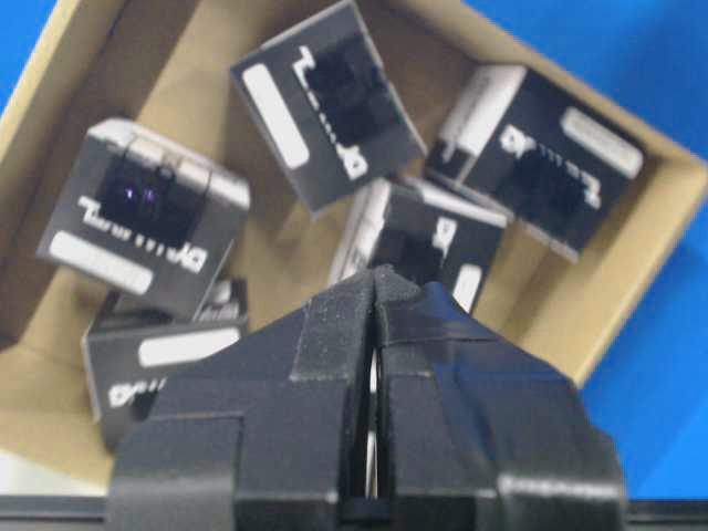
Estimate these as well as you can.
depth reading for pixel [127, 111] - 28.7 centimeters
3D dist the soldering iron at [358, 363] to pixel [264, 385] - can't see any soldering iron
